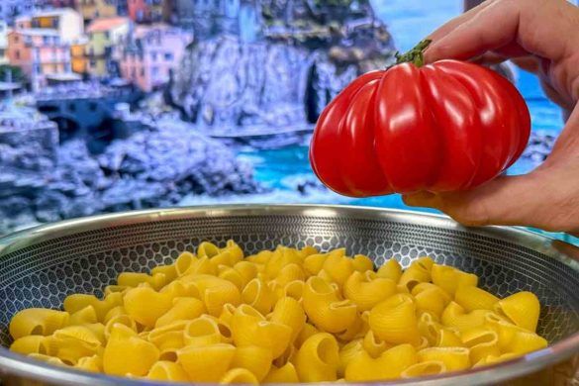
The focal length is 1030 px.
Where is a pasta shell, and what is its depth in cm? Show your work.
Position in the image: (381, 364)
Endpoints: (345, 374), (416, 354)
Size in the image = √((416 − 345)² + (374 − 354)²) = 74 px
Real size ≈ 2.9 cm
Depth = focal length × real size / size in the image = 1030 × 2.9 / 74 = 40.4 cm
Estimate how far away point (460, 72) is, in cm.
46.0
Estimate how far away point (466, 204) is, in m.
0.459
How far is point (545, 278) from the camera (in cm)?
48.5
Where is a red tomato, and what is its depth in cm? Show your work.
Position in the image: (419, 129)
Endpoints: (310, 148), (528, 111)
Size in the image = √((528 − 310)² + (148 − 111)²) = 221 px
Real size ≈ 9.7 cm
Depth = focal length × real size / size in the image = 1030 × 9.7 / 221 = 45.2 cm
